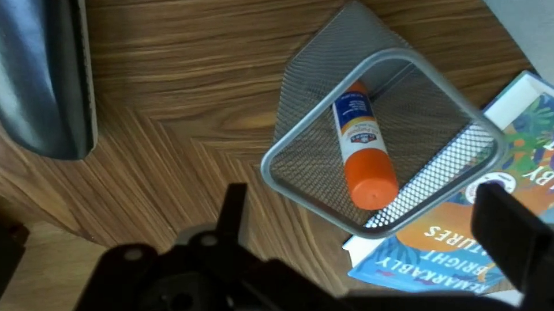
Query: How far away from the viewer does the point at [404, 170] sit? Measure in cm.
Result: The depth is 36.8 cm.
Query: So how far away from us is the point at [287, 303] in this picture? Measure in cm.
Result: About 8.5 cm from the camera.
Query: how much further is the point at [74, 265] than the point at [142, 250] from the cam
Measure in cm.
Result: It's 168.4 cm farther away.
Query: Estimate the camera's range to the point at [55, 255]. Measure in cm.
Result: The depth is 174.9 cm.
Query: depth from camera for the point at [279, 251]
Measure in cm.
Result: About 44.1 cm.
